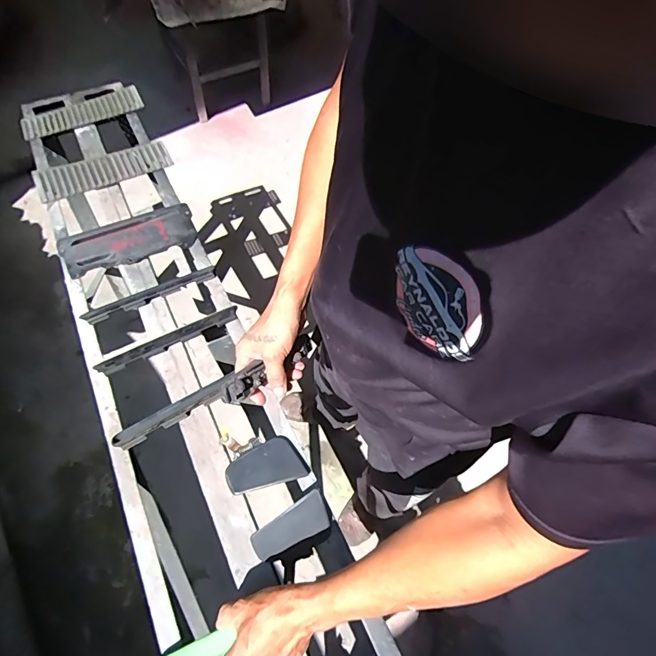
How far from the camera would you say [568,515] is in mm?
266

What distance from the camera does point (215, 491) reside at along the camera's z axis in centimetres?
57.8

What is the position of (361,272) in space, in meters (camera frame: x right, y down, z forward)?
(0.028, -0.045, 0.344)

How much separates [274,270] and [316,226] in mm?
1371

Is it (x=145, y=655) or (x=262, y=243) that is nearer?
(x=145, y=655)

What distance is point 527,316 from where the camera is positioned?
0.223 metres

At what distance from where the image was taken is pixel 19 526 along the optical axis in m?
1.294

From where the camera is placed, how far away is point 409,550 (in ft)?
1.196

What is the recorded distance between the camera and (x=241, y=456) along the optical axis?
594 mm

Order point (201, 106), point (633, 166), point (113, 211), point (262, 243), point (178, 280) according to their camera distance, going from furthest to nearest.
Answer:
point (201, 106) > point (262, 243) > point (113, 211) > point (178, 280) > point (633, 166)

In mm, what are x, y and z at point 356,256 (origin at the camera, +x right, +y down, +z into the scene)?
(23, -58, 346)

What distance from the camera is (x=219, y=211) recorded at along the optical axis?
200.2 cm

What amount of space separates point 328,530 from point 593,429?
16.46 inches

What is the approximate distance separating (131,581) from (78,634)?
18.6 centimetres

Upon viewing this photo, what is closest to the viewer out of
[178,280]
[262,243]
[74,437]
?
[178,280]

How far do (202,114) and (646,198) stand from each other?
259.0 centimetres

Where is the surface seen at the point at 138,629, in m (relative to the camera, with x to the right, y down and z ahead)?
(-0.567, 0.903, 1.148)

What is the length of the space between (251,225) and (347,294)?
1.681 m

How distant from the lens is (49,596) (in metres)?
1.206

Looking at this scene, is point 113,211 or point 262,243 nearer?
point 113,211

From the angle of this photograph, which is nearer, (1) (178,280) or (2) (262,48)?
(1) (178,280)

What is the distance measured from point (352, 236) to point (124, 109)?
105.7 centimetres

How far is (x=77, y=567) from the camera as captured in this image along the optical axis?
4.075ft
